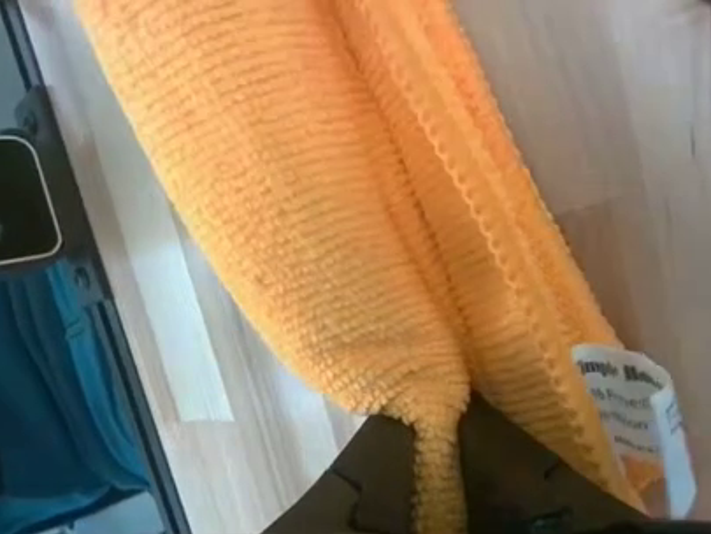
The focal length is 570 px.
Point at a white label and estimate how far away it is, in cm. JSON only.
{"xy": [639, 403], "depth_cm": 8.5}
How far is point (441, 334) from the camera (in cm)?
9.6
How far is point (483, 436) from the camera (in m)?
0.086
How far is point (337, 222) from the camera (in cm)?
9.5
